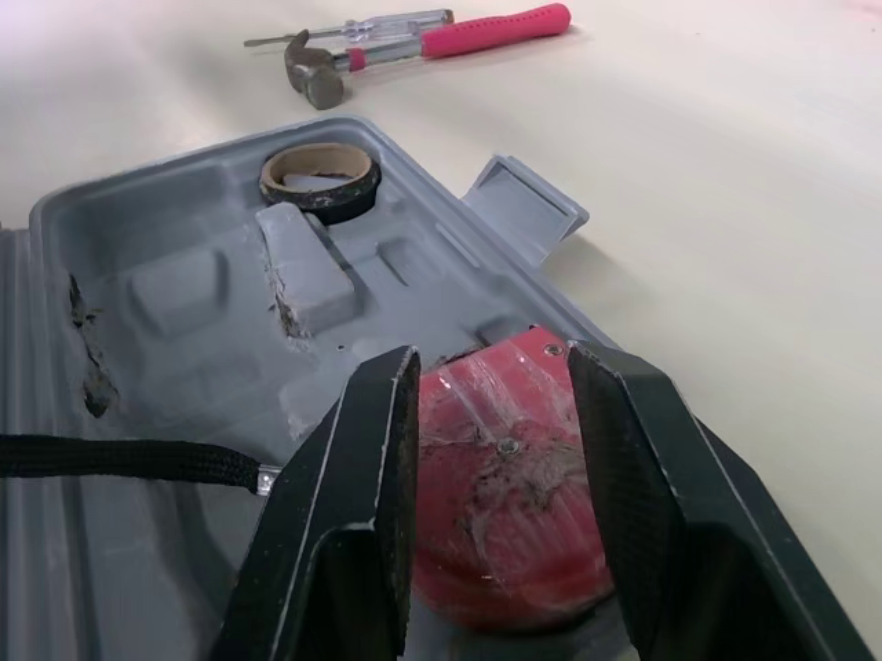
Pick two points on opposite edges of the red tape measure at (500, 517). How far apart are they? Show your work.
Physical span ≈ 6.1 cm
Opposite edges: (468, 354), (522, 629)
Apparent span = √((522 - 468)² + (629 - 354)²) = 280 px
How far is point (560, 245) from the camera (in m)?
0.21
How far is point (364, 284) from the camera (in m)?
0.18
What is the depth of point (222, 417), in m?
0.15
